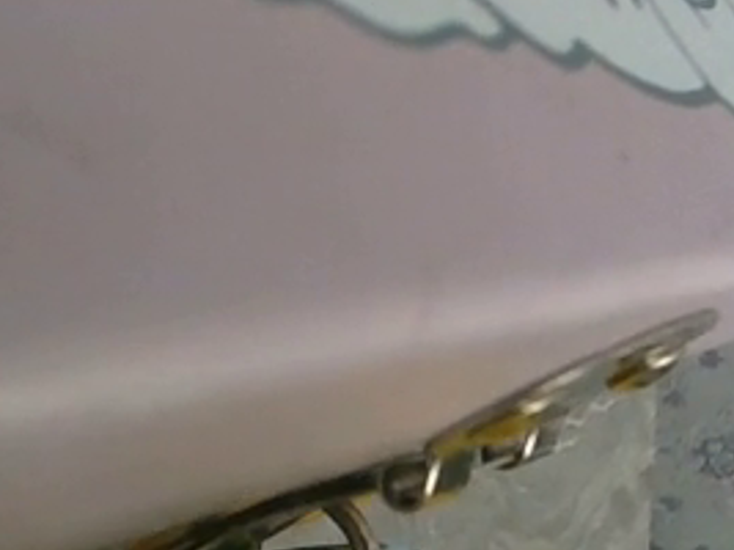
What depth would a depth sensor at the camera report for the point at 257,460? I need it in mm. Answer: approx. 62mm
The point at 290,323 — depth? I need it in mm. Answer: approx. 50mm
Give me the depth of the point at 487,67. I need it in mm. Answer: approx. 70mm
At what distance from the camera does the point at 424,328 appear? I need it in mm. Answer: approx. 58mm
